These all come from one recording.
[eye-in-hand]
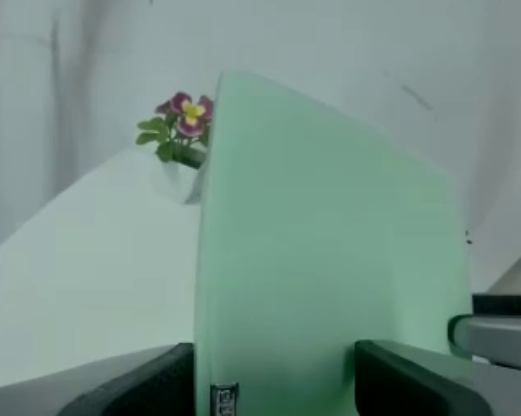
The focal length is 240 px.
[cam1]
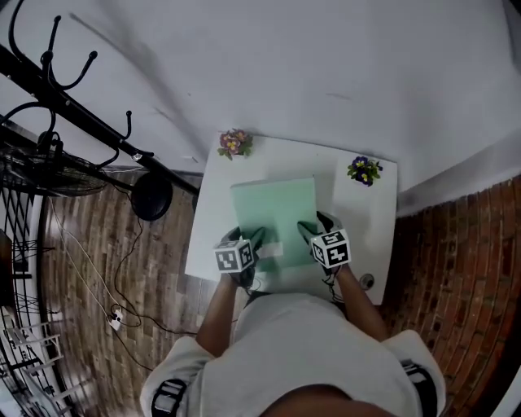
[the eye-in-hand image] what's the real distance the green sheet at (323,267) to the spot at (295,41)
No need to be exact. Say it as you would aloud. Three hundred seventy-nine millimetres
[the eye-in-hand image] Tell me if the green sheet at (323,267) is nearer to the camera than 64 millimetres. No
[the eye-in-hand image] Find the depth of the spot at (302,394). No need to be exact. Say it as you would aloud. Ninety-six millimetres
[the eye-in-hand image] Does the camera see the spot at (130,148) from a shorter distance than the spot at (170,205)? No
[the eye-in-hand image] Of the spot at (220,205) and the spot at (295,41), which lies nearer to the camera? The spot at (220,205)
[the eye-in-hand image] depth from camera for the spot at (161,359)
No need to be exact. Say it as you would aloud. Eighty-three millimetres
